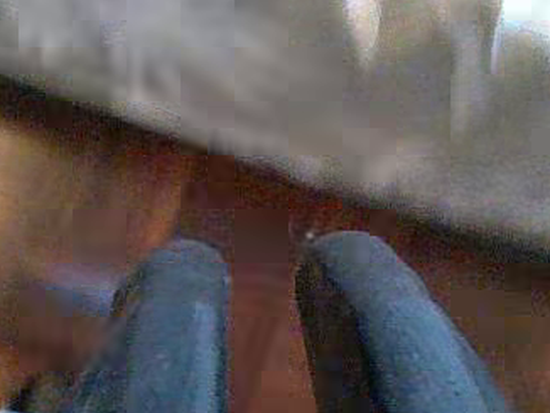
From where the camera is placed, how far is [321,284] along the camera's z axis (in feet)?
0.289

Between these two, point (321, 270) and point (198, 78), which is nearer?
point (321, 270)

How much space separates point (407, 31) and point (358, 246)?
23.8cm

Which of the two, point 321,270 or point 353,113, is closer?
point 321,270

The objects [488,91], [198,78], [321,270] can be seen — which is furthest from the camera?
[198,78]

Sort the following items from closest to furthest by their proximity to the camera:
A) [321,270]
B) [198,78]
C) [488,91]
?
[321,270] < [488,91] < [198,78]

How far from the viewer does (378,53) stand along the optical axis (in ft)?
1.076

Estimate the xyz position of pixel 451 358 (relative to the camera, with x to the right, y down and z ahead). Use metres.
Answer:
(0.017, 0.015, 0.067)

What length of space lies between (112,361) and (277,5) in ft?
0.861

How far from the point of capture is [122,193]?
64.2cm

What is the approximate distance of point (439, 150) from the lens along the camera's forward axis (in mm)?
425

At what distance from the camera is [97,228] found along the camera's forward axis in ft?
2.099

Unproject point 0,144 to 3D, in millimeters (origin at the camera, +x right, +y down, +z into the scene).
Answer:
(-260, -59, 625)

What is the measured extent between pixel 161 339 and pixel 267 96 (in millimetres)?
345

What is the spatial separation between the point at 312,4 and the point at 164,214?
1.259 feet

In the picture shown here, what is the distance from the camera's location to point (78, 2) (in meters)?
0.343

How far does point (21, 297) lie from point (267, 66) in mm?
392

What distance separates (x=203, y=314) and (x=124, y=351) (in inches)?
0.40

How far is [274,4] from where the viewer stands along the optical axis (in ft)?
0.996

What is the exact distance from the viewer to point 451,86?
0.345 metres

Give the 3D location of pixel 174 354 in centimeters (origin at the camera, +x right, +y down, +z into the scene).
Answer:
(-1.0, 1.4, 6.4)

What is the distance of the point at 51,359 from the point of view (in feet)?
2.077
